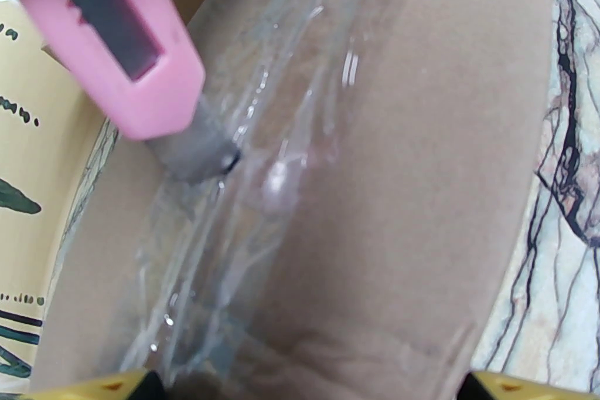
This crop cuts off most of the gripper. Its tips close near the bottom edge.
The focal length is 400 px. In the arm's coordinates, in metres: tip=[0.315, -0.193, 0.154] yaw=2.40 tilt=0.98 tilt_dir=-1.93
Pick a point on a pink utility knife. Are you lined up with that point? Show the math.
Pink utility knife: pixel (106, 26)
Spot straight below the gripper: (291, 383)
Offset right in the image ~ -0.002 m
Offset up in the image ~ 0.062 m
Image right, in the arm's axes = (cos(yaw), sin(yaw)) = (cos(2.40), sin(2.40)) = (-0.737, 0.675)
Image up, in the arm's axes = (-sin(yaw), cos(yaw)) = (-0.675, -0.737)
Move = offset right * image right + offset up * image up = -0.002 * (-0.737, 0.675) + 0.062 * (-0.675, -0.737) = (-0.040, -0.047) m
Goal = tip + move = (0.315, -0.193) + (-0.040, -0.047) = (0.275, -0.240) m
Distance to move = sqrt((-0.040)**2 + (-0.047)**2) = 0.062 m
Lined up (within 0.02 m)? 0.062 >= 0.02, so no
